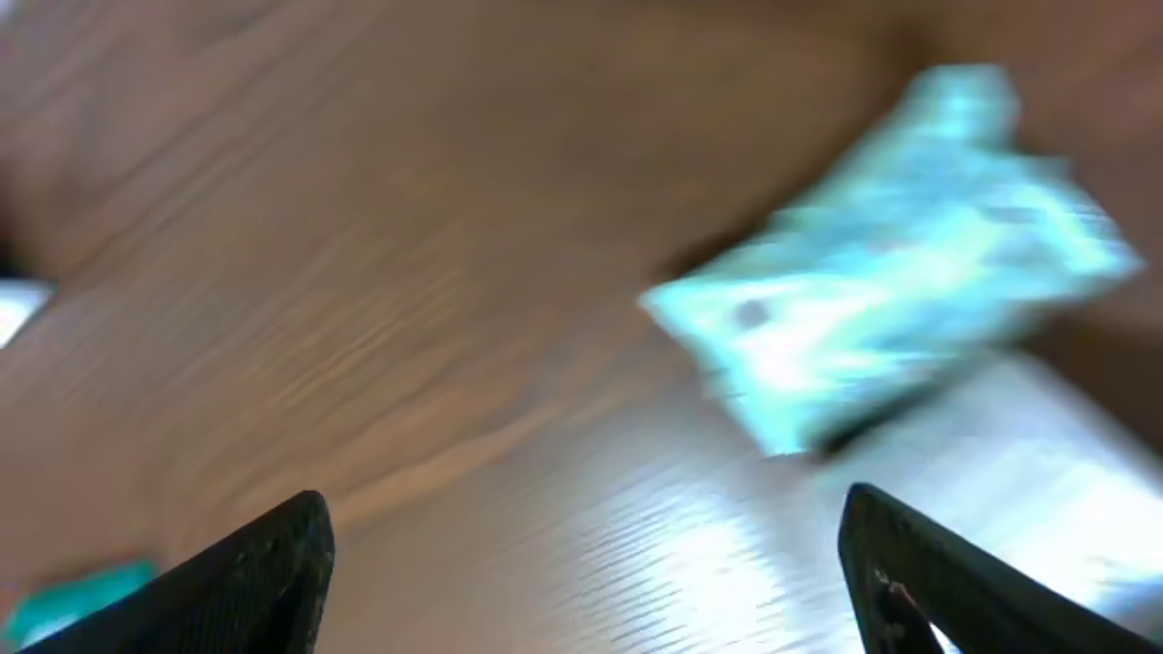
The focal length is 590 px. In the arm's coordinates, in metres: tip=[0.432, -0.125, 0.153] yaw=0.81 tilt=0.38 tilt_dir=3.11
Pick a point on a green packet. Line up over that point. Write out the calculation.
Green packet: pixel (947, 238)
Where the gripper would land: (678, 353)
Error right in the image ≈ 0.090 m
Error up in the image ≈ 0.048 m
Image right, in the arm's axes = (cos(yaw), sin(yaw)) = (cos(0.81), sin(0.81)) = (0.689, 0.724)
Image up, in the arm's axes = (-sin(yaw), cos(yaw)) = (-0.724, 0.689)
Move = error right × image right + error up × image up = 0.090 × (0.689, 0.724) + 0.048 × (-0.724, 0.689) = (0.027, 0.098) m
New position = tip + move = (0.432, -0.125) + (0.027, 0.098) = (0.459, -0.027) m
Length of the move = √(0.027² + 0.098²) = 0.102 m
Lined up to begin with (within 0.02 m)? 0.102 ≥ 0.02, so no
